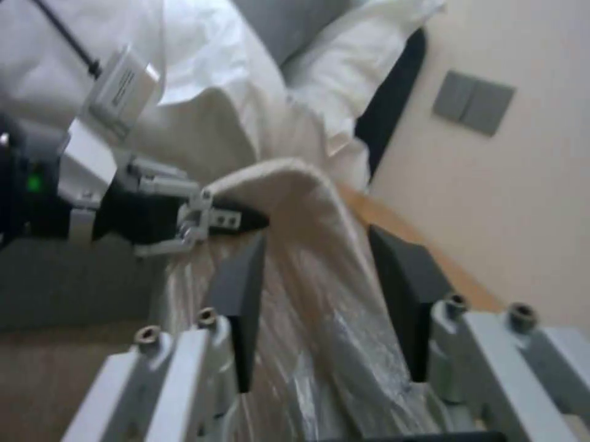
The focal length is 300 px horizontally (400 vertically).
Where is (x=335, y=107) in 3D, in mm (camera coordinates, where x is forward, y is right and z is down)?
(786, 103, -229)

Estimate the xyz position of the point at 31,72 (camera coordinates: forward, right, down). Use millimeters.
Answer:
(393, -353, -150)

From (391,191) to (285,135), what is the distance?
370mm

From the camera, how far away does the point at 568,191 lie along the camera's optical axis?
583mm

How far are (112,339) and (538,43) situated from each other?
3.438 ft

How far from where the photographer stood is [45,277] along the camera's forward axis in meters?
0.55

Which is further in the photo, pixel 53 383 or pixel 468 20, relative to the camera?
pixel 468 20

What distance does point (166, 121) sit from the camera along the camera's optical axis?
0.49m

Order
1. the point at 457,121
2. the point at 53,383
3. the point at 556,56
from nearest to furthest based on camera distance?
the point at 53,383
the point at 556,56
the point at 457,121

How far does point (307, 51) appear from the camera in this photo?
0.83 m

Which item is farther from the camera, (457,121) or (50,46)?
(457,121)

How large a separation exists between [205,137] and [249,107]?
128mm

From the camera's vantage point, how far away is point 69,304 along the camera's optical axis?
584 mm

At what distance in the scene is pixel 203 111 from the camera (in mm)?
522

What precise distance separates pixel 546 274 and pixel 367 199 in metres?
0.39

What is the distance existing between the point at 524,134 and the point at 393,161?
32.5 centimetres

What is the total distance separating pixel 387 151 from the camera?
36.25 inches

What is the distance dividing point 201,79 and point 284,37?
1.198 ft

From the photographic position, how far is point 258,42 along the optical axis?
1.891ft

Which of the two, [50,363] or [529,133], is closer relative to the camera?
[50,363]

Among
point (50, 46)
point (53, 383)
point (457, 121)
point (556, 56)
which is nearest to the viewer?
point (50, 46)

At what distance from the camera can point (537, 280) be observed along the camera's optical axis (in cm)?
59.8

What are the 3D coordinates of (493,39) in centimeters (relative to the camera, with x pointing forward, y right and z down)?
(72.8, 48.6, -33.9)
